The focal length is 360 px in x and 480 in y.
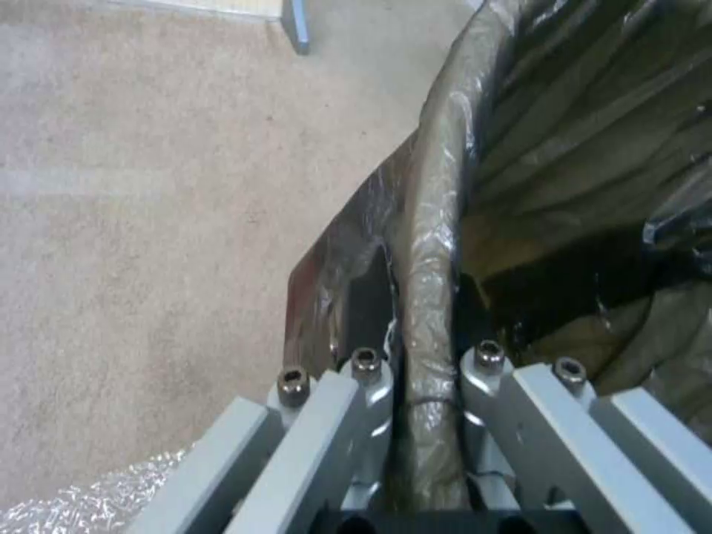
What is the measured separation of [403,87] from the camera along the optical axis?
1005 millimetres

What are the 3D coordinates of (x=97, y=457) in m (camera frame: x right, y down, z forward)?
(-0.279, 0.152, 0.390)

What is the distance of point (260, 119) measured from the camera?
29.84 inches

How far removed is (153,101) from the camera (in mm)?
692

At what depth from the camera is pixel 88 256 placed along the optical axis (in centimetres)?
49.9

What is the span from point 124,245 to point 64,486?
25.2 cm

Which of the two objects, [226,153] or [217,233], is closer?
[217,233]

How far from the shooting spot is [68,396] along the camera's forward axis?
1.345 ft

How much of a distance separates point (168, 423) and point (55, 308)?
18.8cm

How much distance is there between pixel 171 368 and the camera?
1.505 feet

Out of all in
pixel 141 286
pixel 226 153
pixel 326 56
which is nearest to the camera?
pixel 141 286

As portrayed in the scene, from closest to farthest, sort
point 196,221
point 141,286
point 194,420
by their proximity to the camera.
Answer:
point 194,420 → point 141,286 → point 196,221

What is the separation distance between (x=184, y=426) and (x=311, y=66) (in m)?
0.726

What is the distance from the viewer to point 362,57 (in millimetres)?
1019

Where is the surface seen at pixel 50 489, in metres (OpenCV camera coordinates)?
(-0.309, 0.167, 0.364)

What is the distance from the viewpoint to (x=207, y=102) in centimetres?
73.5

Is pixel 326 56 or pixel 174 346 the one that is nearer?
pixel 174 346

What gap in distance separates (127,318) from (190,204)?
0.597ft

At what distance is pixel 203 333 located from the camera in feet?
1.625

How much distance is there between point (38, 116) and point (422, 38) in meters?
1.042

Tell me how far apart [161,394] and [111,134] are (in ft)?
1.275

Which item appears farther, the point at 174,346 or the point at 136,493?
the point at 174,346

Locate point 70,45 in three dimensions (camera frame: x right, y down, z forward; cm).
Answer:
(-55.4, -32.9, 70.0)
